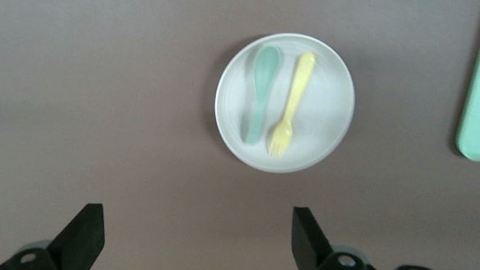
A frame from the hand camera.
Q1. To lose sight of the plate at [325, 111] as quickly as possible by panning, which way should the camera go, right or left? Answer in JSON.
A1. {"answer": "left"}

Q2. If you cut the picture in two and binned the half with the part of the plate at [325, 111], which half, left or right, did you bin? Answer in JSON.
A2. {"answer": "right"}

